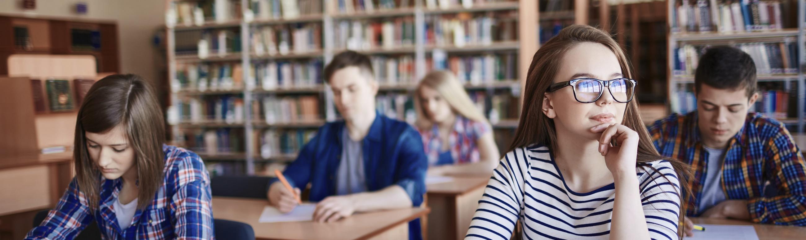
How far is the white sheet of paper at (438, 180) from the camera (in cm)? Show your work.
Edges: (425, 180), (453, 180)
True span ≈ 14.7 cm
Span in pixels = 453 - 425 = 28 px
Focal length ≈ 580 px
Depth = focal length * true span / span in pixels = 580 * 14.7 / 28 = 304.5 cm
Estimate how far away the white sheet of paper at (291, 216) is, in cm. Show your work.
Edges: (260, 214), (313, 212)
True span ≈ 18.9 cm
Span in pixels = sqrt((313 - 260)^2 + (214 - 212)^2) = 53 px
Depth = focal length * true span / span in pixels = 580 * 18.9 / 53 = 206.8 cm
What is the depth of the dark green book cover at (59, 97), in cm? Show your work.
Edges: (59, 79), (59, 112)
True span ≈ 20.9 cm
Span in pixels = 112 - 79 = 33 px
Depth = focal length * true span / span in pixels = 580 * 20.9 / 33 = 367.3 cm
